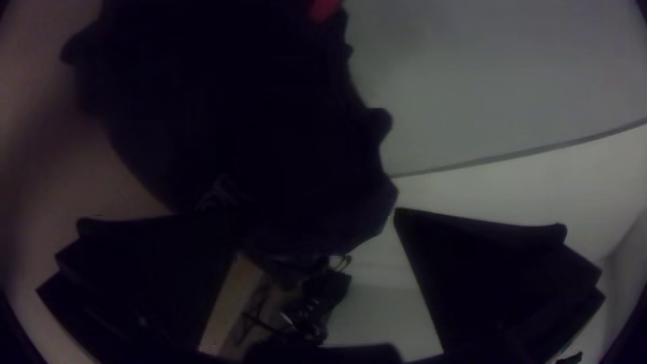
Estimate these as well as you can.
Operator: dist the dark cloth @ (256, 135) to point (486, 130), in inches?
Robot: Roughly 21.8 inches in a straight line.
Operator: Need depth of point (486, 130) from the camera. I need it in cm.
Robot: Point (486, 130) sits about 46.8 centimetres away.
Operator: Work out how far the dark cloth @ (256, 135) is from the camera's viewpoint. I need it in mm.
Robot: 145 millimetres from the camera.
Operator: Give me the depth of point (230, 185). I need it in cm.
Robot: Close to 13.4 centimetres.
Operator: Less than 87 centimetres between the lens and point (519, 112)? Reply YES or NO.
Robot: YES
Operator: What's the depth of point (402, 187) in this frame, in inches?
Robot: Looks like 27.6 inches.
